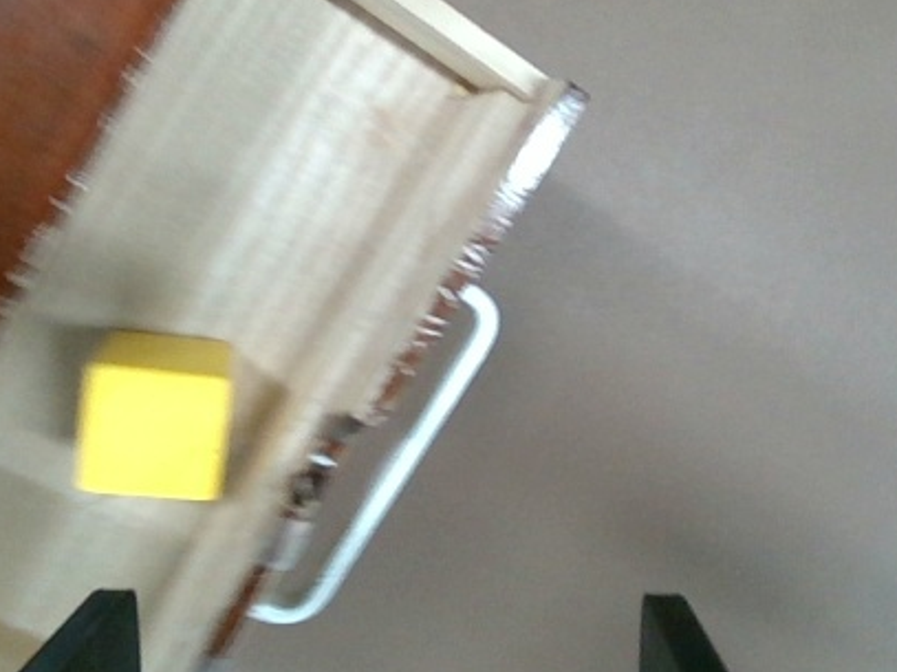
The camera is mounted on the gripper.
How much should the hand move up or down, in its own frame, to line up with the whole block at (155, 417)? Measure in m.
Up by 0.009m

In which direction and by how much should the end effector translate sideways to align with the whole block at (155, 417)?
1. right by 0.100m 2. left by 0.100m
2

Does the TCP fall short of the whole block at (155, 417) after 0.26m along its heading?
1. No 2. Yes
1

